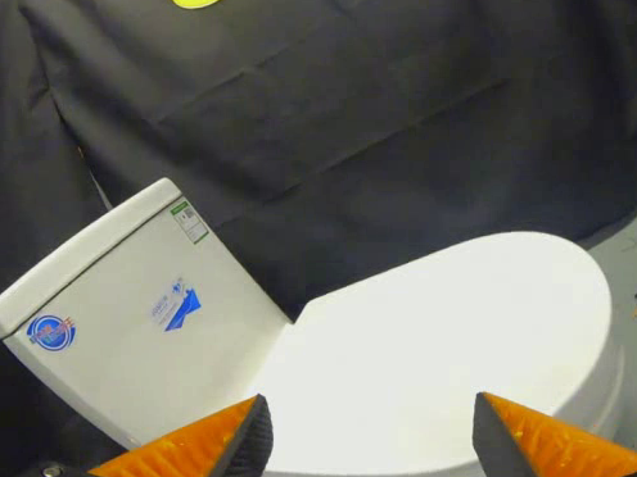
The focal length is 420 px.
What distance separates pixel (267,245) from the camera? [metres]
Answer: 1.210 metres
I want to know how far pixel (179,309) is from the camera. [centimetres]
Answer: 48.6 centimetres
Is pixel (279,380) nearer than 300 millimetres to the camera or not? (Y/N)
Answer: N
